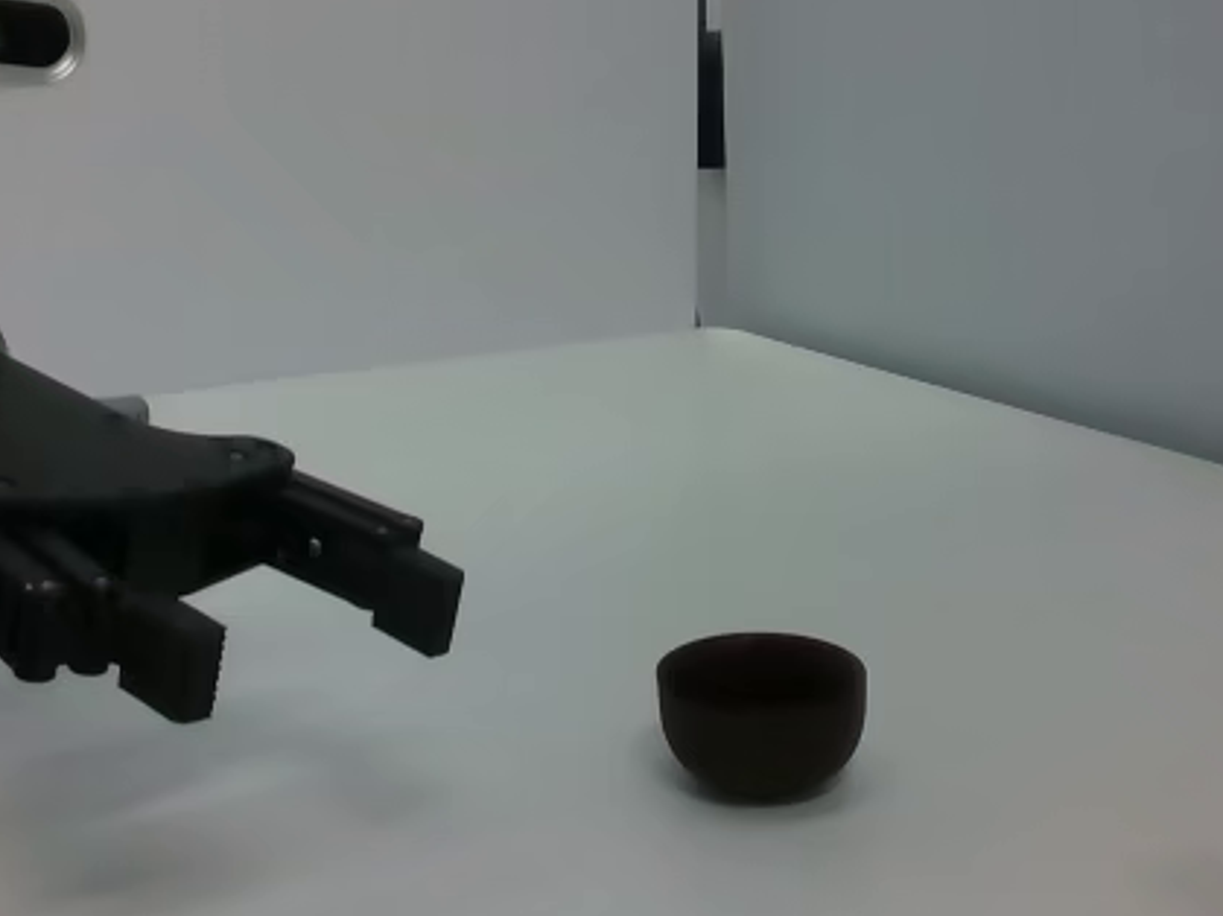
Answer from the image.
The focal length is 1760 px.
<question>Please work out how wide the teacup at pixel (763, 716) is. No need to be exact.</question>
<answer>5 centimeters</answer>
